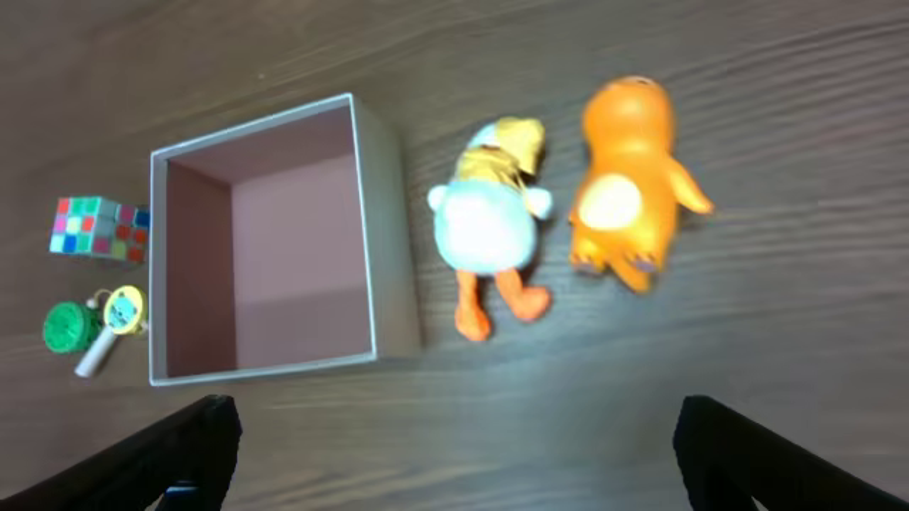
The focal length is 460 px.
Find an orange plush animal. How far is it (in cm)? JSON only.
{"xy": [635, 185], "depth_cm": 28.8}
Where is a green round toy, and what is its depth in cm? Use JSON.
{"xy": [74, 321], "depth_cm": 47.6}
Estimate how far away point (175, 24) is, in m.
0.54
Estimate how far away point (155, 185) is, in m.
0.38
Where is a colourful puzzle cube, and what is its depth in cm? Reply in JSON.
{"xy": [100, 226], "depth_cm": 44.3}
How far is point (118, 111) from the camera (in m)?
0.54
